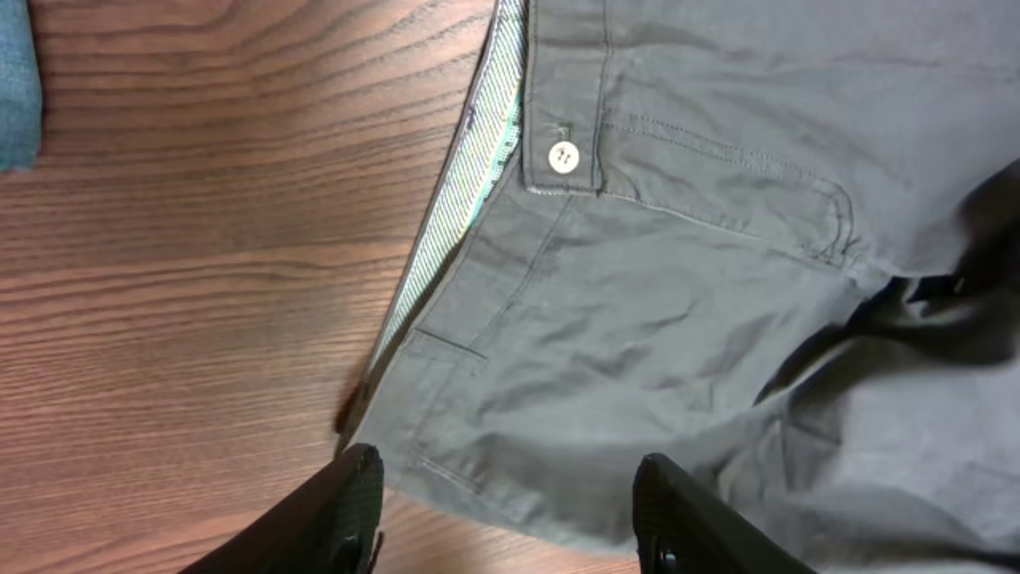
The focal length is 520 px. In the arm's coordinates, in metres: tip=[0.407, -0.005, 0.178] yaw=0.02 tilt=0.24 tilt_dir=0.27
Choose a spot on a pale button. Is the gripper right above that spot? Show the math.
Pale button: pixel (561, 155)
Where the gripper would land: (424, 216)
Gap right in the picture ≈ 0.070 m
Gap up in the picture ≈ 0.030 m
Picture right, in the arm's axes = (cos(yaw), sin(yaw)) = (cos(0.02), sin(0.02)) = (1.000, 0.020)
Picture up, in the arm's axes = (-sin(yaw), cos(yaw)) = (-0.020, 1.000)
Move = gap right × picture right + gap up × picture up = 0.070 × (1.000, 0.020) + 0.030 × (-0.020, 1.000) = (0.069, 0.031) m
Target = tip + move = (0.407, -0.005) + (0.069, 0.031) = (0.476, 0.026) m
Length of the move = √(0.069² + 0.031²) = 0.076 m
Lined up (within 0.02 m)? 0.076 ≥ 0.02, so no
